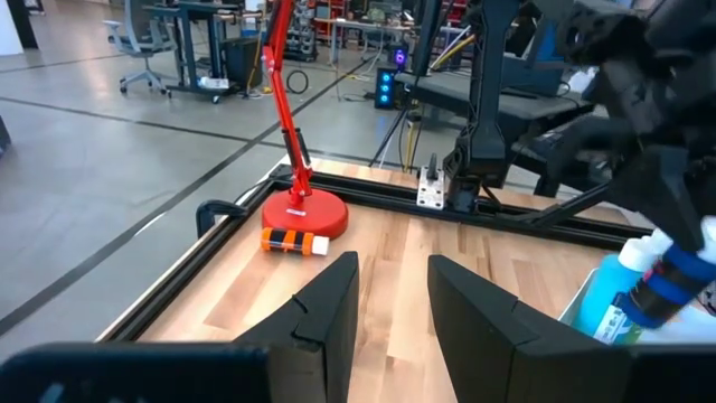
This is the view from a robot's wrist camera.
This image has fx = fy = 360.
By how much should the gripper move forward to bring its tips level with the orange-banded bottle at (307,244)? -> about 38.8 cm
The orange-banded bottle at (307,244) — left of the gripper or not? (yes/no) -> yes
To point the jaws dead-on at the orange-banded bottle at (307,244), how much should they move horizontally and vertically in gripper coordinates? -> left: 9.2 cm; down: 18.3 cm
